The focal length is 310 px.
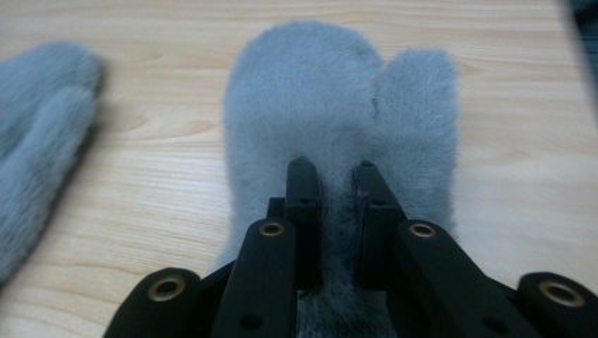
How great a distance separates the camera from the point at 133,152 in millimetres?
198

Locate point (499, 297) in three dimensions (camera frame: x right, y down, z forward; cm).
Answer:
(3.4, 2.2, 5.1)

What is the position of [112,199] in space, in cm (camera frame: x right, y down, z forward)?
(-11.2, 1.8, 18.3)

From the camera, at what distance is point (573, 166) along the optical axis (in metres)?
0.161

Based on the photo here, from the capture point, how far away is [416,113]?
0.424ft

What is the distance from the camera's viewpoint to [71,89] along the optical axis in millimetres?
198

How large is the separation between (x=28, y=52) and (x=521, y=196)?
0.333 m

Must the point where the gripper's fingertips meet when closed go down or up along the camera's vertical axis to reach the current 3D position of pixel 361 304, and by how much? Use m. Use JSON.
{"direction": "down", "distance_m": 0.033}

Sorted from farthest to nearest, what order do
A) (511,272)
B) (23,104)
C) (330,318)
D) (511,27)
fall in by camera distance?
(511,27) → (23,104) → (511,272) → (330,318)

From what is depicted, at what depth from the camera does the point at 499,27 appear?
0.217 metres

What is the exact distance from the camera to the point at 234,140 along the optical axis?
0.402 feet

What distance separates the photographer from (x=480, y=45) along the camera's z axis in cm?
21.0

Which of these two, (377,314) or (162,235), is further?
(162,235)

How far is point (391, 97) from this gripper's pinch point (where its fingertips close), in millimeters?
55

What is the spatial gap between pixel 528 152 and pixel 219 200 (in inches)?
6.83

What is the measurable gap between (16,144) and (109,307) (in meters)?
0.109

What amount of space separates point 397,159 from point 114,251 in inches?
6.07

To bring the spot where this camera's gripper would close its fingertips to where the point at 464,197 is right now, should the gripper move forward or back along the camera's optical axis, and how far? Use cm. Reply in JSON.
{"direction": "forward", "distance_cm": 4.7}

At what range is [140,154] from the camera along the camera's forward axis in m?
0.197

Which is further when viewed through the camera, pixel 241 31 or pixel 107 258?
pixel 241 31

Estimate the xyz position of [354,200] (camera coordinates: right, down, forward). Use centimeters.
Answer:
(1.7, 1.0, 9.2)

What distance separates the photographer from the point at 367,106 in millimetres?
127

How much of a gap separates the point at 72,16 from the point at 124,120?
0.536 ft

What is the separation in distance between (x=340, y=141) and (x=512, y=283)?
106 mm

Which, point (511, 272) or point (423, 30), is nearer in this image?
point (511, 272)

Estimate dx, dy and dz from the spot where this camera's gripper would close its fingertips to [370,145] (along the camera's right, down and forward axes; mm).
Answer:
(18, -15, 3)

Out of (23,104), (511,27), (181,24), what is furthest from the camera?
(181,24)
